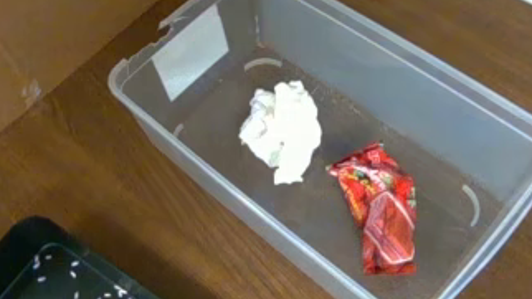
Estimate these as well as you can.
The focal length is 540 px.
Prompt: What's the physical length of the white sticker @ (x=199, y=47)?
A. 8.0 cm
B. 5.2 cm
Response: A. 8.0 cm

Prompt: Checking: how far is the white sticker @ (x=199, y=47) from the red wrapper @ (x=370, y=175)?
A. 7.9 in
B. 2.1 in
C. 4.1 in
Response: A. 7.9 in

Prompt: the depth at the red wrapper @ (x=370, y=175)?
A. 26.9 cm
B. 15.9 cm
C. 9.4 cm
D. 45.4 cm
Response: D. 45.4 cm

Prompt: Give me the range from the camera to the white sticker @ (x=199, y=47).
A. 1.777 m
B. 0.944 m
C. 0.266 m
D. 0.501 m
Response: D. 0.501 m

